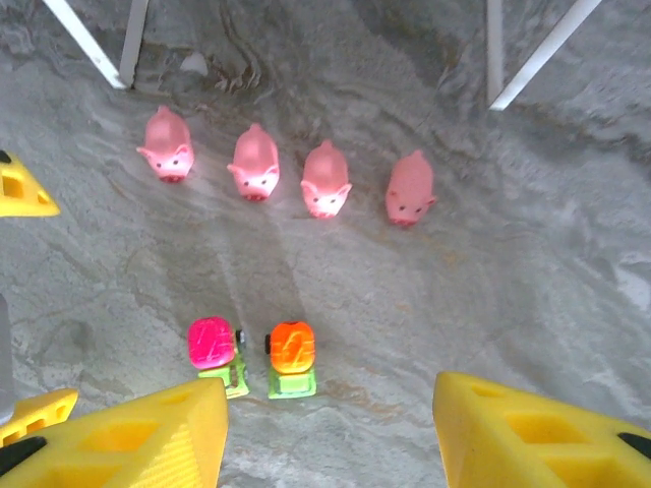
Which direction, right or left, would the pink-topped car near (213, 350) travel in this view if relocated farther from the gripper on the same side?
Left

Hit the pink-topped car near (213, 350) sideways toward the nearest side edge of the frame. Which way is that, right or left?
Left

